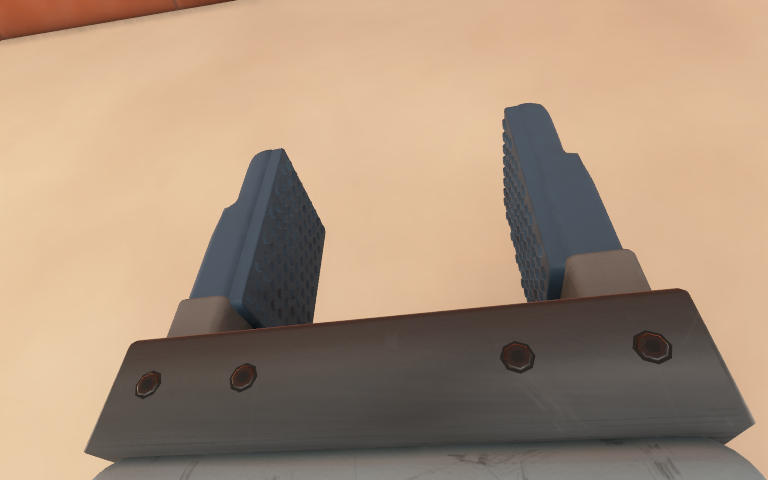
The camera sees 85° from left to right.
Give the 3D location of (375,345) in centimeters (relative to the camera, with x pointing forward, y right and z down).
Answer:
(6.7, -0.1, 1.7)

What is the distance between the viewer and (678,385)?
0.177 ft

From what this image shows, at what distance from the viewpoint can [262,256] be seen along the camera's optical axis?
0.329 feet

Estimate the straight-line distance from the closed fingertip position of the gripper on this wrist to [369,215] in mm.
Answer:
156

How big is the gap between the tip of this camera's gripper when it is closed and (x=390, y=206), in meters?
0.16

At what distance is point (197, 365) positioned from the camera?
0.07 metres

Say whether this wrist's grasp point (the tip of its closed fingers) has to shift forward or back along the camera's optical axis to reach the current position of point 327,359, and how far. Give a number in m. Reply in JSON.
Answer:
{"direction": "back", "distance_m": 0.063}

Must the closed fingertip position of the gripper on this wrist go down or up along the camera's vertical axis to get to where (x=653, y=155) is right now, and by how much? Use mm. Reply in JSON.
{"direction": "up", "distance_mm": 38}

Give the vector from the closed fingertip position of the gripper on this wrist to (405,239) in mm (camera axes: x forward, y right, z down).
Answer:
(136, 8, 19)

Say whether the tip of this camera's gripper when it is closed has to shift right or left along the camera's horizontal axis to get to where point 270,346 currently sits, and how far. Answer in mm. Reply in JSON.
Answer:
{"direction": "left", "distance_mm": 25}

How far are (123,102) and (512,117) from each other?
48.9cm

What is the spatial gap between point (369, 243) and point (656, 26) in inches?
14.39

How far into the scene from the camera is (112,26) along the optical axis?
0.65m

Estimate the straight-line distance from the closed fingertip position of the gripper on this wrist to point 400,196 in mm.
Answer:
164

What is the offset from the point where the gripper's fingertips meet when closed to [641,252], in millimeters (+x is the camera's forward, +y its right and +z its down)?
(104, 137, 26)

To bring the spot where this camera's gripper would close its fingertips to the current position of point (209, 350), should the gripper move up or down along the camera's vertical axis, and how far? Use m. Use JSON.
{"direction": "down", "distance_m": 0.038}

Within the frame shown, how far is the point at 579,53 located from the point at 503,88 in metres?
0.09

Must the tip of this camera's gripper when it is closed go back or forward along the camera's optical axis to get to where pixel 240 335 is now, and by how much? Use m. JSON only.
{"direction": "back", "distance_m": 0.056}

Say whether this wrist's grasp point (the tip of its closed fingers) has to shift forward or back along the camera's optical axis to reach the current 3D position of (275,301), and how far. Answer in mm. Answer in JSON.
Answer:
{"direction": "back", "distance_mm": 28}

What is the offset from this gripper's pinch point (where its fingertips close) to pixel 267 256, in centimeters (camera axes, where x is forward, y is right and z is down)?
(-2.9, -3.3, 2.3)
